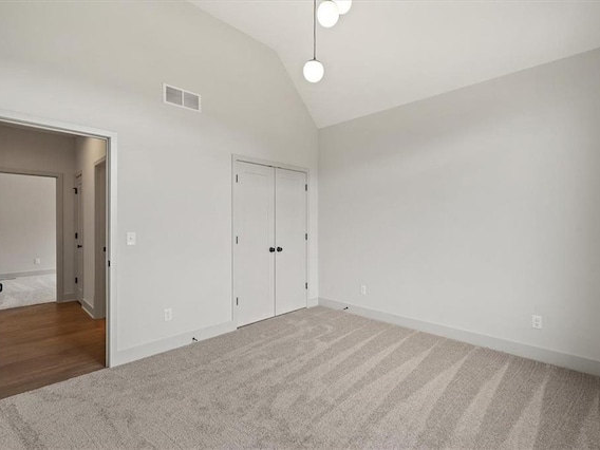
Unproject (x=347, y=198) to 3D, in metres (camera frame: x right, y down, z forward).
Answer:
(0.72, -0.41, 4.64)

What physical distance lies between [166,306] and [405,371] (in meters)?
2.48

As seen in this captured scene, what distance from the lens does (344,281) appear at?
4691mm

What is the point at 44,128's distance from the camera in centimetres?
266

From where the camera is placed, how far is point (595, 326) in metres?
2.65

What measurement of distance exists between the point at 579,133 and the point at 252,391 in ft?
11.9

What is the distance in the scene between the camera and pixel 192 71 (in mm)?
3507

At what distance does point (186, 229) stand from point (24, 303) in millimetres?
3899

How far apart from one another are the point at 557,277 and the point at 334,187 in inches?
116

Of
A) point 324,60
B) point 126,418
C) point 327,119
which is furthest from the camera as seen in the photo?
point 327,119

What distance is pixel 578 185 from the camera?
8.90ft

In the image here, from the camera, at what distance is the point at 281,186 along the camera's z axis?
455cm

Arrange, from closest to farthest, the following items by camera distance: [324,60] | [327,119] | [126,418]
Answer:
1. [126,418]
2. [324,60]
3. [327,119]

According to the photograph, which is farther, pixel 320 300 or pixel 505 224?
pixel 320 300

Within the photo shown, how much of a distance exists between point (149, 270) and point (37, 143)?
3.60m

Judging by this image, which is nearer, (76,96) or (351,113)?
(76,96)

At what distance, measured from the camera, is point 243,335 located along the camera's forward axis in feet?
12.2

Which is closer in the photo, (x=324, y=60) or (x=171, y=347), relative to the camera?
(x=171, y=347)

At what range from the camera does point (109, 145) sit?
9.71ft

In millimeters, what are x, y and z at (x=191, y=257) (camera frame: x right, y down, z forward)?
(-1213, 364, 3527)

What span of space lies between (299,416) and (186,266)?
6.66 ft

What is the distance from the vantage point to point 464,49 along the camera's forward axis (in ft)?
10.1

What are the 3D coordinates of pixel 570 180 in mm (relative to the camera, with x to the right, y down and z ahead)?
(2500, -413, 2747)
